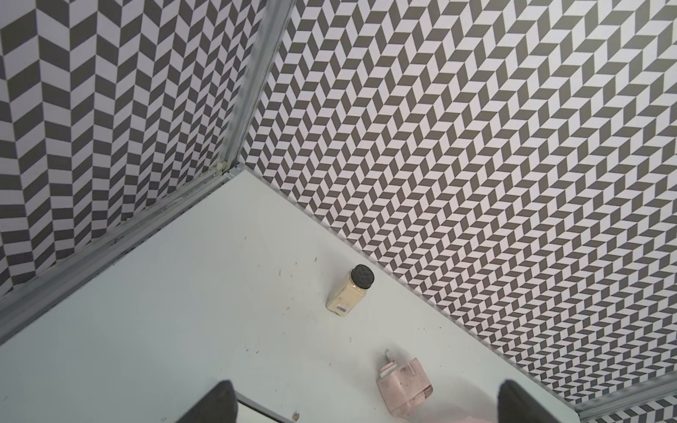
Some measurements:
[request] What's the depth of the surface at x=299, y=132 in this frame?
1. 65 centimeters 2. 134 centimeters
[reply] 1. 65 centimeters
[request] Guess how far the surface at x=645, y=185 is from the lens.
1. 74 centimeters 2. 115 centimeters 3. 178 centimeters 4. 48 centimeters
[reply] 4. 48 centimeters
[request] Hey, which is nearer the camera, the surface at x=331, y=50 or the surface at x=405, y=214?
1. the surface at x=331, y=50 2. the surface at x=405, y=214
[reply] 1. the surface at x=331, y=50
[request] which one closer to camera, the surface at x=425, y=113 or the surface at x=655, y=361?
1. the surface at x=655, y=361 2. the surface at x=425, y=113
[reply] 2. the surface at x=425, y=113
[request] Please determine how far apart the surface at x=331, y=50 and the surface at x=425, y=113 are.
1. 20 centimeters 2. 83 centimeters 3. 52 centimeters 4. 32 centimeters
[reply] 1. 20 centimeters
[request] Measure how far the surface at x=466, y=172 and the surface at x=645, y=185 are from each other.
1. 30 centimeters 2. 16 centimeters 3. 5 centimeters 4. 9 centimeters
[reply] 1. 30 centimeters
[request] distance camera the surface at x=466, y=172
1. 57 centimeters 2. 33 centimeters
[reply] 1. 57 centimeters
